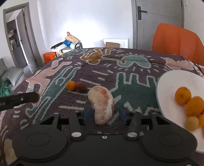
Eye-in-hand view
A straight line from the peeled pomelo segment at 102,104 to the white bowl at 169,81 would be 0.152 m long.
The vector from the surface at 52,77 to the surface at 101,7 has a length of 1.592 m.
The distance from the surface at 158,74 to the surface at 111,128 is 0.198 m.
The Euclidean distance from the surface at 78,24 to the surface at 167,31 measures 1.633 m.
